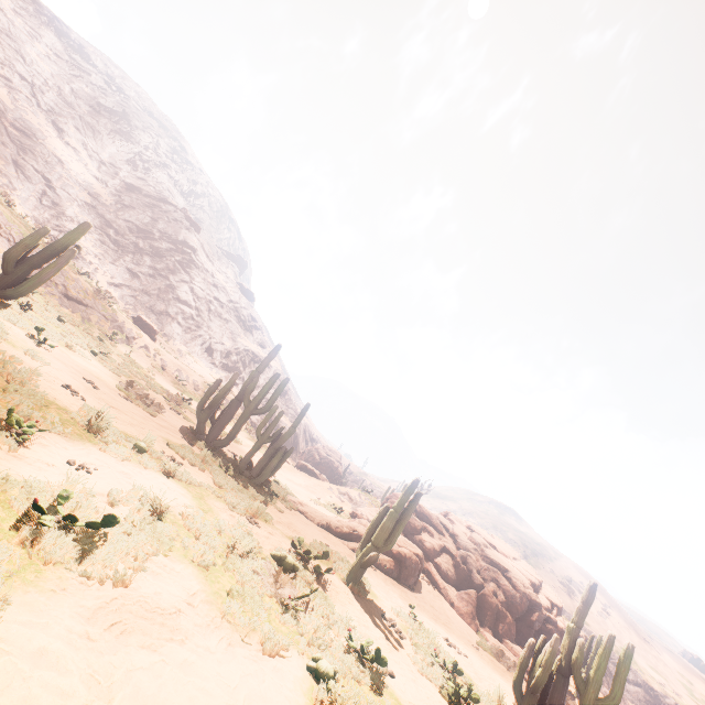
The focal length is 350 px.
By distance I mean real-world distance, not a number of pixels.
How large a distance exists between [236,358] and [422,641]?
4180 cm

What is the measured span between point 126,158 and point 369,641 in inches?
3055

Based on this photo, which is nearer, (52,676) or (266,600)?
(52,676)

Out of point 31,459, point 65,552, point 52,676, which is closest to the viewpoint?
point 52,676

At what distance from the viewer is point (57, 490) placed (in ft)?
15.3

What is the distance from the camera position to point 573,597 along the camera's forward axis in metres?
59.2

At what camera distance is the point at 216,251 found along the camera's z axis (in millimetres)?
66312

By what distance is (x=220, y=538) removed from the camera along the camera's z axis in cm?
686

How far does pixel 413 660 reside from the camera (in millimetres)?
7953

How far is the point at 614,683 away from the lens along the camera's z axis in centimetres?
791

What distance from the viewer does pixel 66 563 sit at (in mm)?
3723

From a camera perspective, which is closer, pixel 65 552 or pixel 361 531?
pixel 65 552

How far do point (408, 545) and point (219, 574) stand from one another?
13704mm

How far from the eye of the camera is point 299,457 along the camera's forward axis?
49406 mm

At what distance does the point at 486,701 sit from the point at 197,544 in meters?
8.11

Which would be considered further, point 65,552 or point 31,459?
point 31,459

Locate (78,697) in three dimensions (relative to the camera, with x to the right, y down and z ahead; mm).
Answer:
(-2010, 2535, 2588)

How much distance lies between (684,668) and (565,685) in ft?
287

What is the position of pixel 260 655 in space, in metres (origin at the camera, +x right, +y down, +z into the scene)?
(-1.17, 3.86, 4.49)

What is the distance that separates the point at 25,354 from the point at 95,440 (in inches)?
149

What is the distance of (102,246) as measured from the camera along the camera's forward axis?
40156 mm

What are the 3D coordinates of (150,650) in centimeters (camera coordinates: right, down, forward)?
(-198, 292, 346)

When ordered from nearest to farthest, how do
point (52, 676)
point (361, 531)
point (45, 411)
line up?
point (52, 676)
point (45, 411)
point (361, 531)
